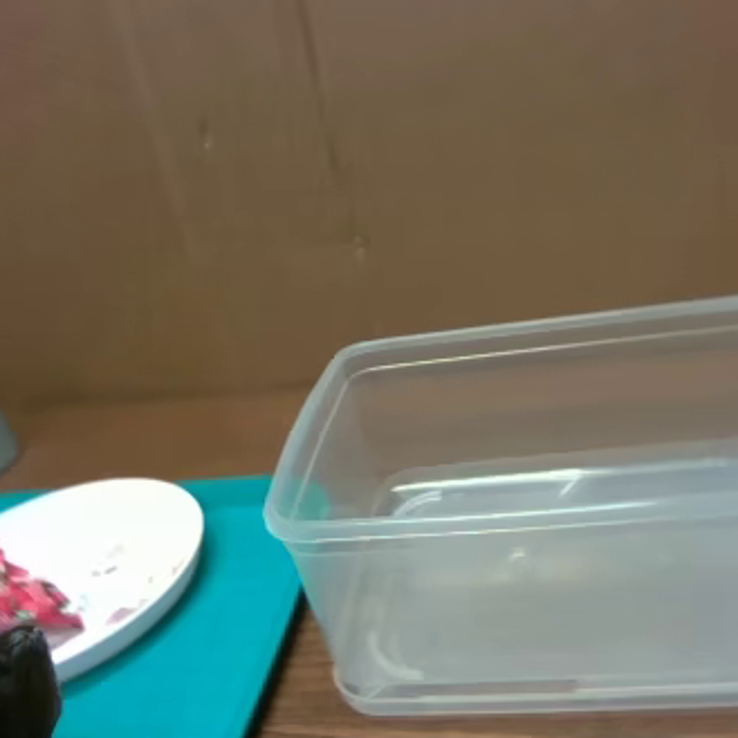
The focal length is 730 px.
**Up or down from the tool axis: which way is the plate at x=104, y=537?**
down

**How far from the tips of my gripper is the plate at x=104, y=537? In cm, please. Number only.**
42.6

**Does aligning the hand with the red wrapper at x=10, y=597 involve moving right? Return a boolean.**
false

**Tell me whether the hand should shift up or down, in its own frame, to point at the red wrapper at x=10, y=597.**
down

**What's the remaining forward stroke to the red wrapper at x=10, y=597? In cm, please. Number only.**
24.5

